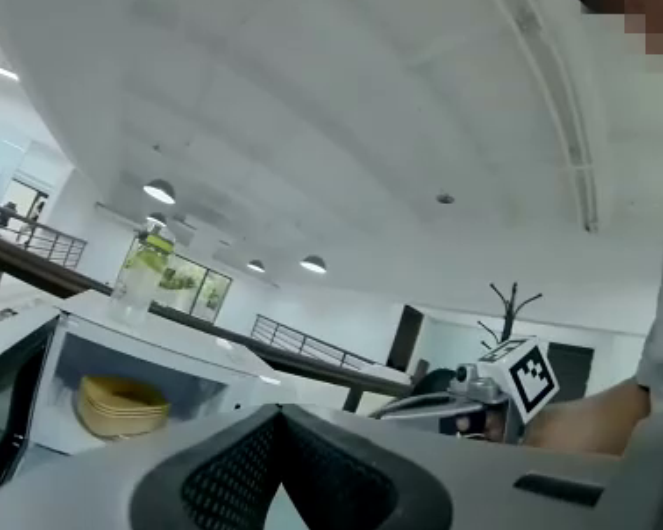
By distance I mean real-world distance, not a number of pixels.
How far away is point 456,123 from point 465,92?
40.7 centimetres

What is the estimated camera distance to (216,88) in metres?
2.811

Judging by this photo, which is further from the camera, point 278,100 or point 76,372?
point 278,100

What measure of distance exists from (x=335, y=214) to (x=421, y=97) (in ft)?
9.019

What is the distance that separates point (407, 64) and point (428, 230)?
3.004m

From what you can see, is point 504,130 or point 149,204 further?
point 149,204

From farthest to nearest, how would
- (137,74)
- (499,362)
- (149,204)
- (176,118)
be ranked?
(149,204) → (176,118) → (137,74) → (499,362)

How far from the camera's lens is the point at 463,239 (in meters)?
4.630

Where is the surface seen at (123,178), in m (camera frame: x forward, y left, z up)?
(4.522, 4.422, 1.986)

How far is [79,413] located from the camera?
288 millimetres

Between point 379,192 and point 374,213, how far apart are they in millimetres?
573

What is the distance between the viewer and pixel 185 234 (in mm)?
5972

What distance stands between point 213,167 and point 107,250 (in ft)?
12.922

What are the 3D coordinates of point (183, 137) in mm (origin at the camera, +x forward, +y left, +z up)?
(3657, 2332, 2134)

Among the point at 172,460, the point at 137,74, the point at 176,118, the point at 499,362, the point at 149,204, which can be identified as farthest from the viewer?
the point at 149,204

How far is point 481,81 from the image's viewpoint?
2.171 m

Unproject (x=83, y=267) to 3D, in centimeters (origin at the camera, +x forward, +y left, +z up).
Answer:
(477.7, 604.8, -0.7)

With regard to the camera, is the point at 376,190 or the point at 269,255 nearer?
the point at 376,190

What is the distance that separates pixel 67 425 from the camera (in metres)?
0.253

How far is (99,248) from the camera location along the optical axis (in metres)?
5.082

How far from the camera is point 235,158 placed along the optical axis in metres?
4.046

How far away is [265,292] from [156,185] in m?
4.187

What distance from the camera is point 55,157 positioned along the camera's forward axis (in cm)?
284.9
